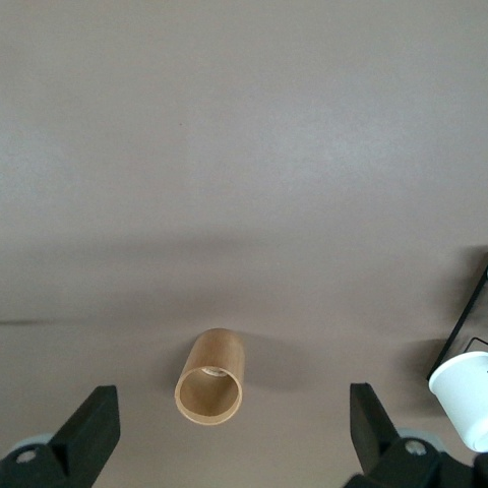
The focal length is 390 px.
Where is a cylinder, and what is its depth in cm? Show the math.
Pixel: (210, 381)
Edges: (205, 424), (214, 328)
Span in pixels = √((214 − 205)² + (424 − 328)²) = 96 px
Actual span ≈ 13.8 cm
Distance = focal length × actual span ÷ span in pixels = 390 × 13.8 ÷ 96 = 56.1 cm
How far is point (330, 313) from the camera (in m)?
0.588
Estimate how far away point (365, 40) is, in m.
0.519
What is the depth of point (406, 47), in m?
0.520
